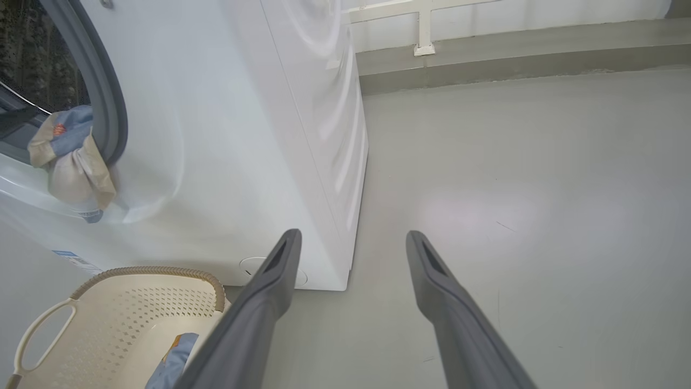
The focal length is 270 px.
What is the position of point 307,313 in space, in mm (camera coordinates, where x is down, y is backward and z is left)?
(196, -437, 62)

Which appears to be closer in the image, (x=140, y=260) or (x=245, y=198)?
(x=245, y=198)

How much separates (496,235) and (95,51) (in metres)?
0.567

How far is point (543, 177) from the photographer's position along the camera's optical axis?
1.769ft

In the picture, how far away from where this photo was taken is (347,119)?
47.5cm

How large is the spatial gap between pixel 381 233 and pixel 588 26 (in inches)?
41.33

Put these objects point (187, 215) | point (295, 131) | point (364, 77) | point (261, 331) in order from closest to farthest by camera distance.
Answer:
point (261, 331), point (295, 131), point (187, 215), point (364, 77)

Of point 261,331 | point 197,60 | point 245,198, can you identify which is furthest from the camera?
point 245,198

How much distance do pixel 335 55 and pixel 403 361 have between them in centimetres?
43.9

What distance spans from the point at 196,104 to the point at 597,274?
1.824 ft

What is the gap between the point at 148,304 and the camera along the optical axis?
1.489 feet

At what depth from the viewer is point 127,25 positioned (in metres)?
0.185

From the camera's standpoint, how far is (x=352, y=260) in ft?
1.554

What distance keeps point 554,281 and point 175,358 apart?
534 mm

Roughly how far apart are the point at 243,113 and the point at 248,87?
0.023 metres

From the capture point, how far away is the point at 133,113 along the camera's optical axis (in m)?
0.246

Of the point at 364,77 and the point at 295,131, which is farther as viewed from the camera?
the point at 364,77

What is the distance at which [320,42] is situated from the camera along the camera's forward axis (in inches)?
12.50

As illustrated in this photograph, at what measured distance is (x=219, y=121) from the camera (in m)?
0.219

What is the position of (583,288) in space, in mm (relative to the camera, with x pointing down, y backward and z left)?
(138, -378, -345)

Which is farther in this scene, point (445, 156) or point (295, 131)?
point (445, 156)

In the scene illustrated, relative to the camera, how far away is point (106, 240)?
409 millimetres

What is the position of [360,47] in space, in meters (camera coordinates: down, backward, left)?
(-0.551, -1.019, -0.058)
